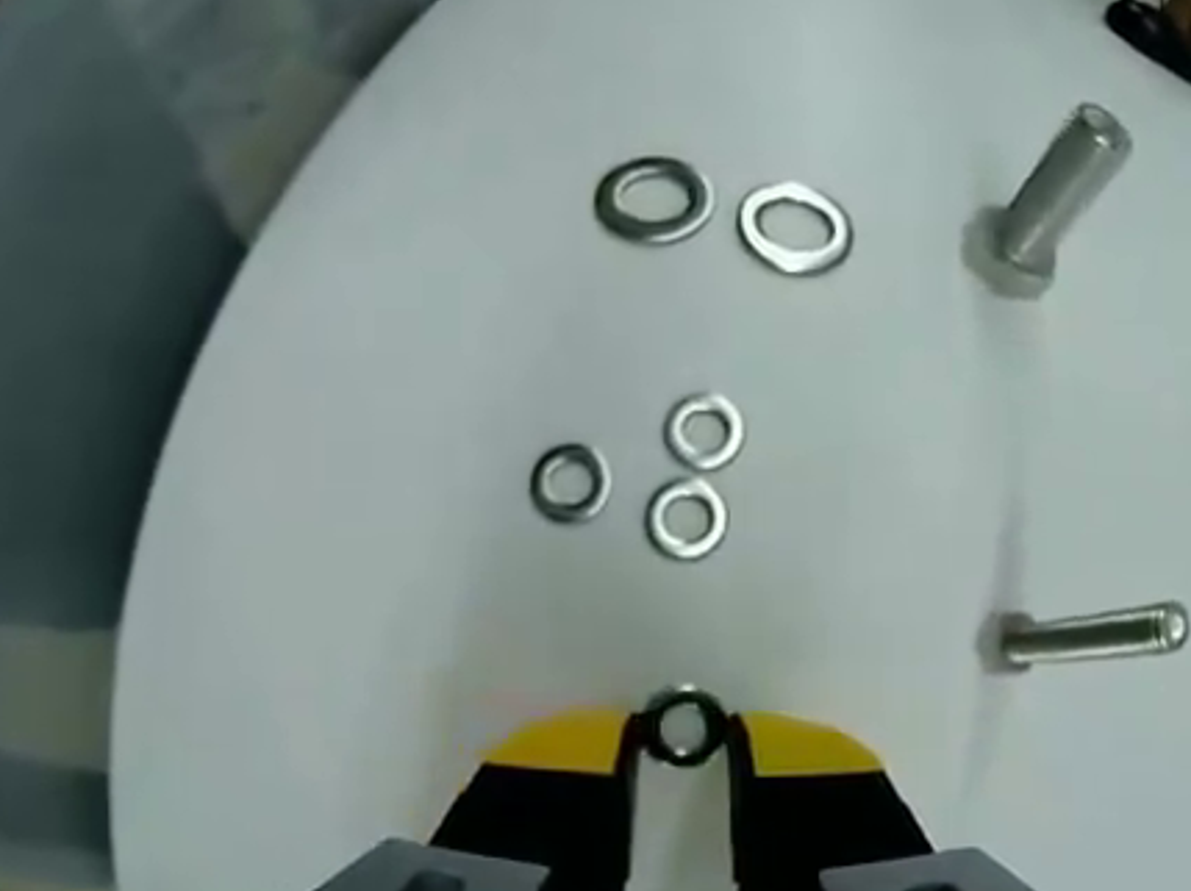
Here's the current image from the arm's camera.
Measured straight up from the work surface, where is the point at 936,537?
0.0in
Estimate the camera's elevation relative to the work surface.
5.3in
